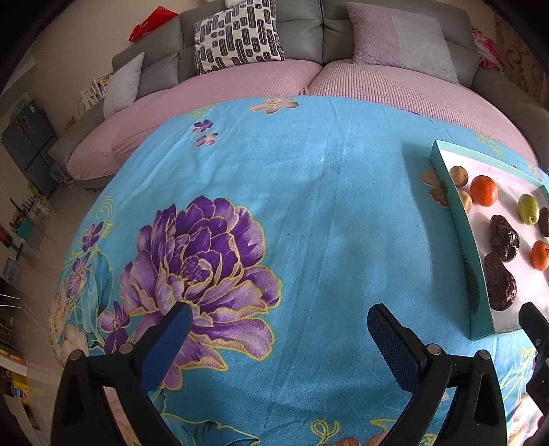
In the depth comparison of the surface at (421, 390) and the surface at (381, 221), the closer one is the surface at (421, 390).
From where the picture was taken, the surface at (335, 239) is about 17.1 centimetres away.
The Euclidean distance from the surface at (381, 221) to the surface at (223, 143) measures 23.8 centimetres.
